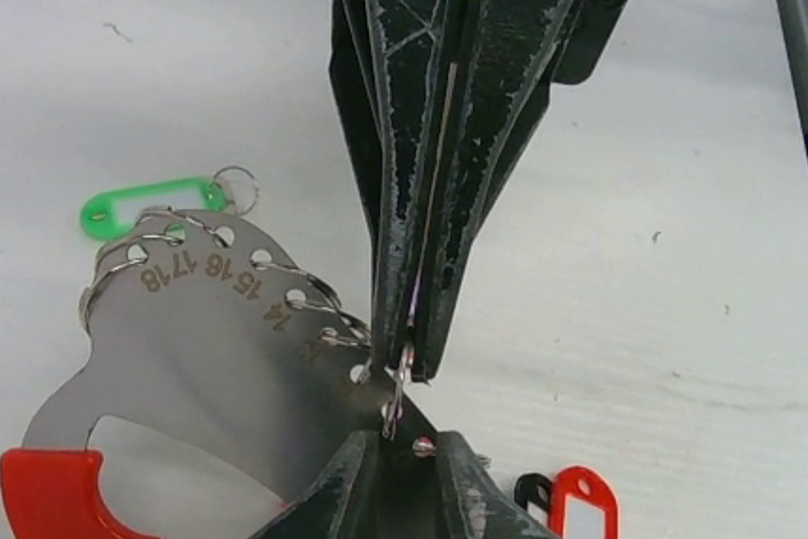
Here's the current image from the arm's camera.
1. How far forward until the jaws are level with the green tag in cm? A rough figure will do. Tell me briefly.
Around 12 cm forward.
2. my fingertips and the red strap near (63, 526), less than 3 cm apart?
No
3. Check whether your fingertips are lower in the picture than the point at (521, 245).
Yes.
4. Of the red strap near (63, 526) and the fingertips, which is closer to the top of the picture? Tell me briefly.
The fingertips are closer to the top edge than the red strap near (63, 526).
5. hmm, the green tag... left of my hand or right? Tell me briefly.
From what I can see, left.
